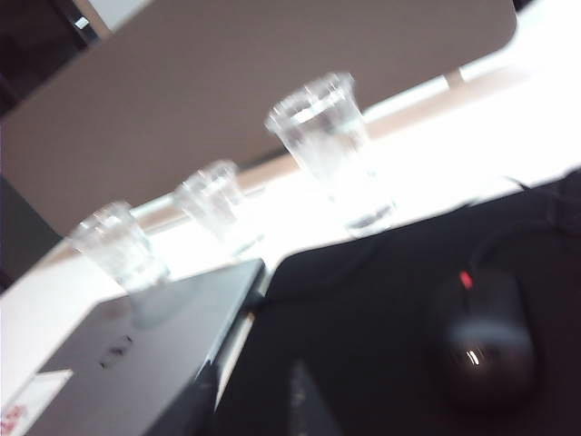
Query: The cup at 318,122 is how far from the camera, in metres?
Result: 0.370 m
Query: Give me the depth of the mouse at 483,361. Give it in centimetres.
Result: 22.1 cm
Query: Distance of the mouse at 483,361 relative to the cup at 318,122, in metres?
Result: 0.234 m
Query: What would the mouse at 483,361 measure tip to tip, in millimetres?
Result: 87 mm
